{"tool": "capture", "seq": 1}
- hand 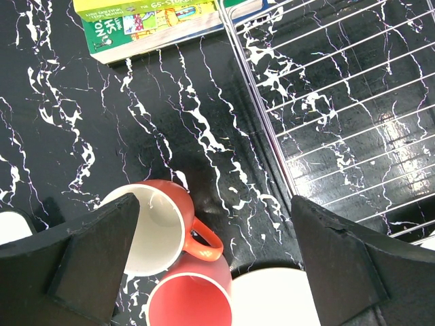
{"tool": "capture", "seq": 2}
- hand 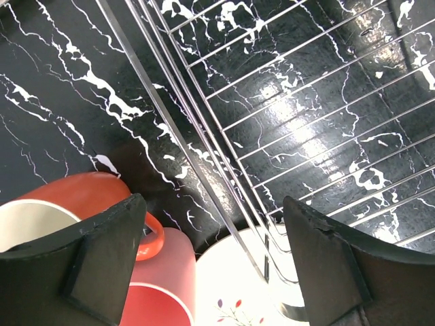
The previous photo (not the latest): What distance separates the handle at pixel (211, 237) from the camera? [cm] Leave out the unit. 28.0
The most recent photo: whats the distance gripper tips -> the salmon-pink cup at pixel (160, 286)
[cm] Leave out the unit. 8.0
